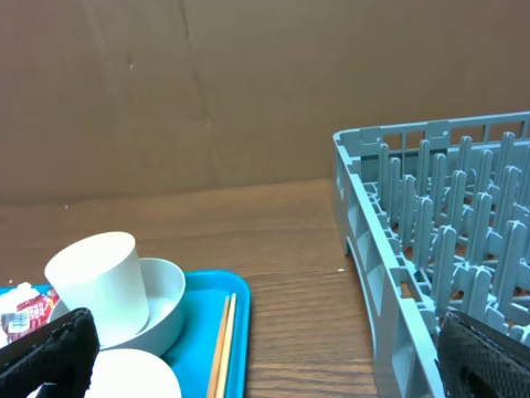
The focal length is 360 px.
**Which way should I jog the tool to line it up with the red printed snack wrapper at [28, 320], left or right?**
left

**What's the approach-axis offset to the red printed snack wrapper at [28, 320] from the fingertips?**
20.1 cm

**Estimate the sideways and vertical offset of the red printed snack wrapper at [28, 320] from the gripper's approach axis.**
24.1 cm to the left, 19.0 cm down

